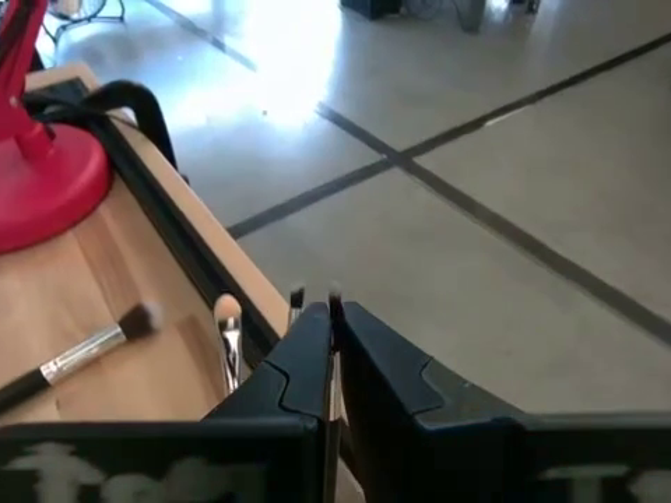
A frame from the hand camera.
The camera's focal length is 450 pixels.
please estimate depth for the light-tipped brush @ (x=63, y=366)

approx. 23.7 centimeters

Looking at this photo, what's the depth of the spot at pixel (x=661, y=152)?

approx. 190.1 centimeters

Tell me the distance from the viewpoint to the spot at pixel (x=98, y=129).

approx. 39.4 centimeters

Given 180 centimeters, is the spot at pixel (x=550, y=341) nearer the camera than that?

yep

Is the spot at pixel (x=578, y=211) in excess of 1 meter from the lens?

yep

